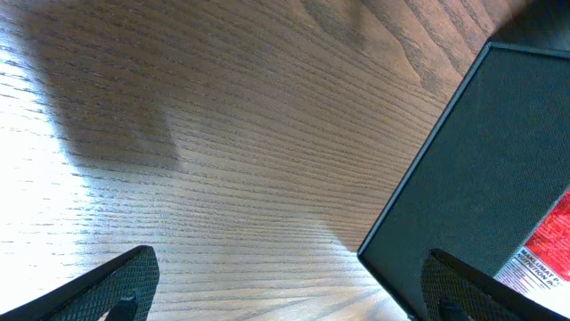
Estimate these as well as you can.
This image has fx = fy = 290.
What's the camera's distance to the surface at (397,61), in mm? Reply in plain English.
From where the picture was taken, the surface at (397,61) is about 161 millimeters away.
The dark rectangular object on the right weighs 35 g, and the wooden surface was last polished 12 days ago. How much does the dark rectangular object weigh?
35 g
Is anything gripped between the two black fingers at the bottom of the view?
No, nothing
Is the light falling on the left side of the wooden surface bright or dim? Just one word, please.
Bright
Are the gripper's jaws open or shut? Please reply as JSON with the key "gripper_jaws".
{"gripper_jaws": "open"}
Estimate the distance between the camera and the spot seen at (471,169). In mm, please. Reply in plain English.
In camera coordinates, the spot seen at (471,169) has a depth of 180 millimeters.
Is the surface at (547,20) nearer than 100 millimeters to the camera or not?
no
